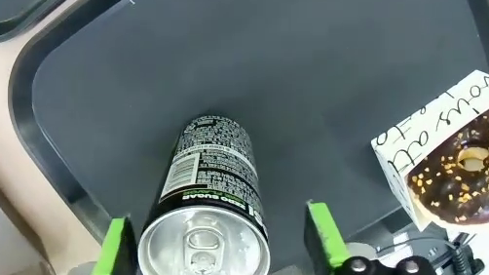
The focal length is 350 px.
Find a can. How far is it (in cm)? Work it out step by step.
Pixel: (204, 250)
Edges: (148, 220), (260, 205)
Apparent size = √((260 − 148)² + (220 − 205)²) = 113 px
True size ≈ 4.4 cm
Depth = focal length × true size ÷ apparent size = 350 × 4.4 ÷ 113 = 13.6 cm
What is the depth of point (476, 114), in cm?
17.4
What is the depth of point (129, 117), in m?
0.23
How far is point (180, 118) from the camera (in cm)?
23.3
